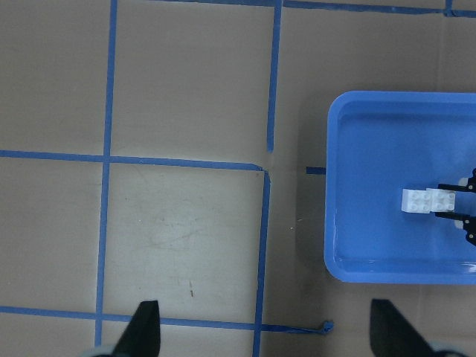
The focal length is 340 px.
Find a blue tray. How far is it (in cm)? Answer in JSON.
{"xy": [394, 141], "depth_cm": 50.5}
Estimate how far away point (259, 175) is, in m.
0.514
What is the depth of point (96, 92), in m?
0.515
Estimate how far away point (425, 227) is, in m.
0.509
